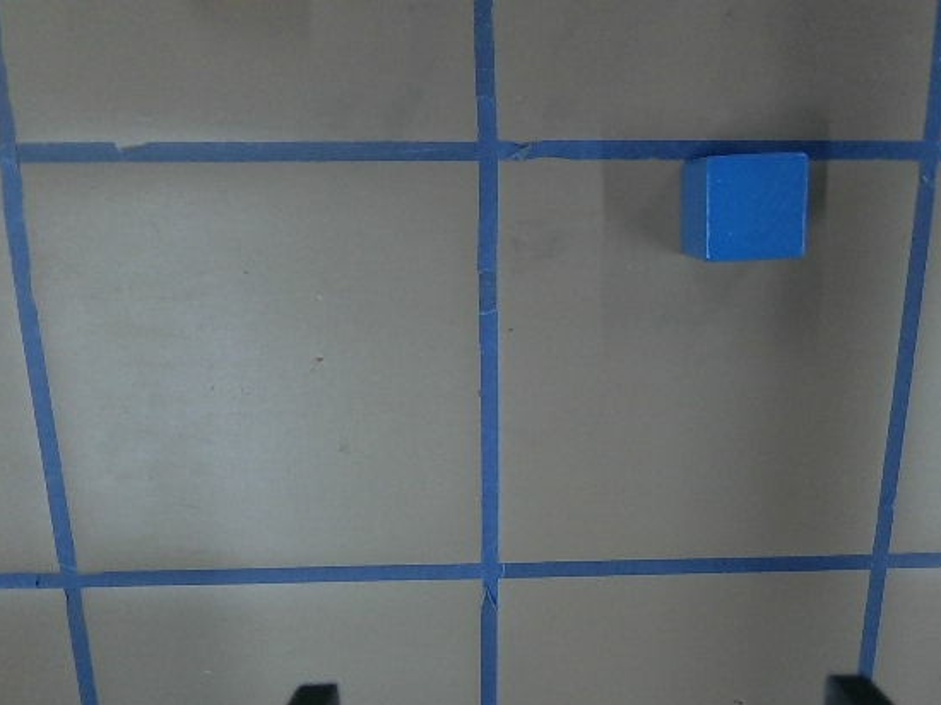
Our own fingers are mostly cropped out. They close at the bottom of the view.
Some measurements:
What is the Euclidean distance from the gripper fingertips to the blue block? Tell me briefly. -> 287 millimetres away.
